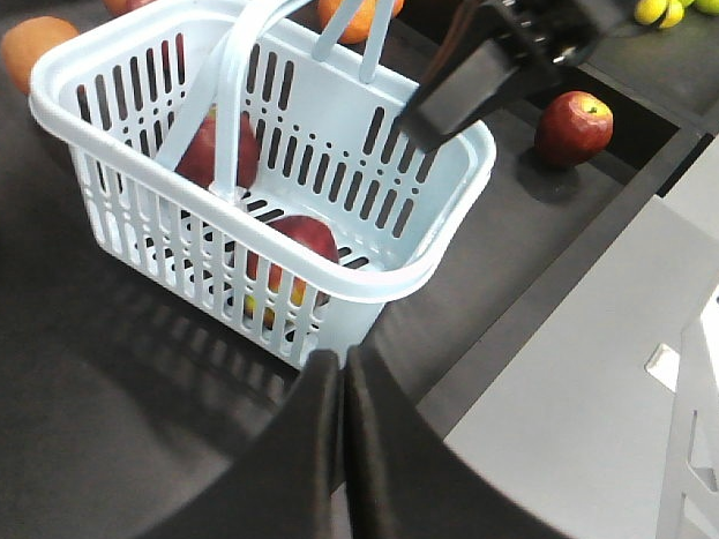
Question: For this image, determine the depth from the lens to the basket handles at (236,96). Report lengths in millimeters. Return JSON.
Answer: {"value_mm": 260}

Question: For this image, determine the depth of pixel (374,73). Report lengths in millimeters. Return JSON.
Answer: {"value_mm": 405}

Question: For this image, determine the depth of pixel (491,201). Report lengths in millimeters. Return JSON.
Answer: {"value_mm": 599}

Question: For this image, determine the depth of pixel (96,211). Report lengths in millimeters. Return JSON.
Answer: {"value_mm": 381}

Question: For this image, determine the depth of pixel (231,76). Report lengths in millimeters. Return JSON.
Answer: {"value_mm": 257}

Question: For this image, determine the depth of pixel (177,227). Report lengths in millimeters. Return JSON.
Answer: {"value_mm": 344}

